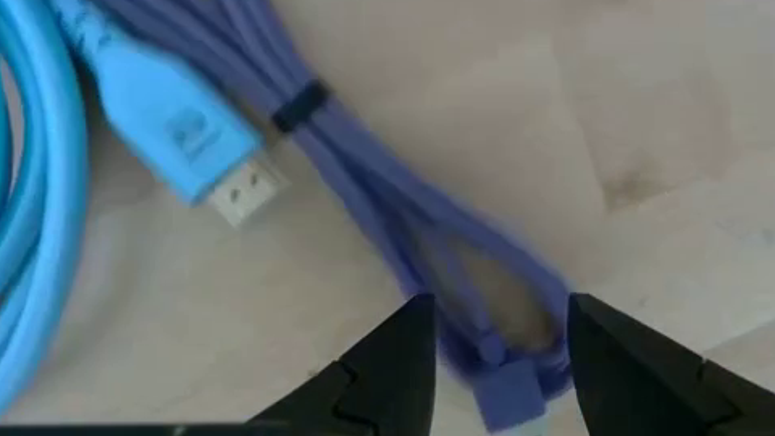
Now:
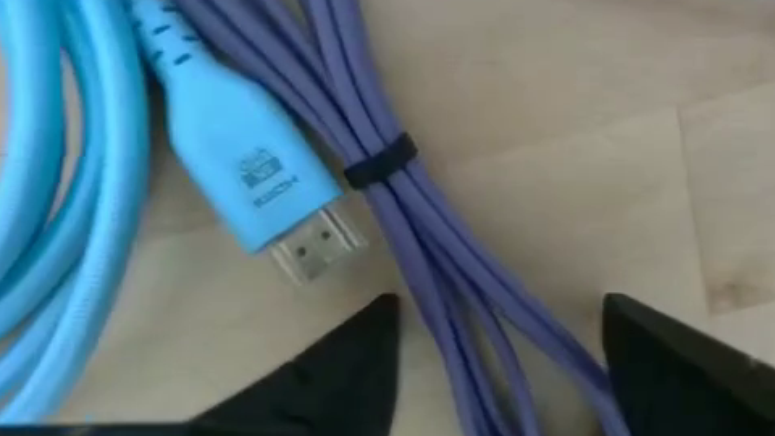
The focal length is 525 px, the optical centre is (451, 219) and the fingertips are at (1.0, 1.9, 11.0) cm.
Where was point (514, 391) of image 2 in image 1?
[461, 291]
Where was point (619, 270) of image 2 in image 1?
[530, 183]
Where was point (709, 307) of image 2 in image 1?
[608, 206]
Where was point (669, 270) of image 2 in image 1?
[567, 178]
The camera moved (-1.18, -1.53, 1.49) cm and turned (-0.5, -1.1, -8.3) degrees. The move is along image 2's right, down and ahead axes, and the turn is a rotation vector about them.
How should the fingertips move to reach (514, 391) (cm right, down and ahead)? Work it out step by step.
Match in image 1: (461, 291)
Lens distortion: small
Corrected for the turn = (461, 291) rotated by (0.5, 1.1, 8.3) degrees = (461, 288)
Disparity in y = 288 - 391 = -103 px
Pixels from centre = 288 - 219 = 69 px
Depth = (focal length * move down - pixels from centre * move ahead) / disparity = (525 * (-1.53) - 69 * 1.49) / (-103) = (-803.25 - 102.81) / (-103) = -906.06 / (-103) = 8.8 cm
Right of the camera = (x - centre x) * depth / focal length = (514 - 451) * 8.8 / 525 = 1.1 cm
Down from the camera = (y - centre y) * depth / focal length = (391 - 219) * 8.8 / 525 = 2.9 cm
From the fingertips = (right, down, depth) - fingertips = (1.1, 2.9, 8.8) - (1.0, 1.9, 11.0) = (0.1, 1.0, -2.2) cm
If I closed now, would that point be between the fingertips? yes
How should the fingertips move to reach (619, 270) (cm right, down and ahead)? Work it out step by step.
Match in image 1: (530, 183)
Lens distortion: small
Corrected for the turn = (530, 183) rotated by (0.5, 1.1, 8.3) degrees = (545, 191)
Disparity in y = 191 - 270 = -79 px
Pixels from centre = 191 - 219 = -28 px
Depth = (focal length * move down - pixels from centre * move ahead) / disparity = (525 * (-1.53) - (-28) * 1.49) / (-79) = (-803.25 - (-41.72)) / (-79) = -761.53 / (-79) = 9.6 cm
Right of the camera = (x - centre x) * depth / focal length = (619 - 451) * 9.6 / 525 = 3.1 cm
Down from the camera = (y - centre y) * depth / focal length = (270 - 219) * 9.6 / 525 = 0.9 cm
From the fingertips = (right, down, depth) - fingertips = (3.1, 0.9, 9.6) - (1.0, 1.9, 11.0) = (2.1, -1.0, -1.4) cm
If I closed now, would that point be between the fingertips? maybe
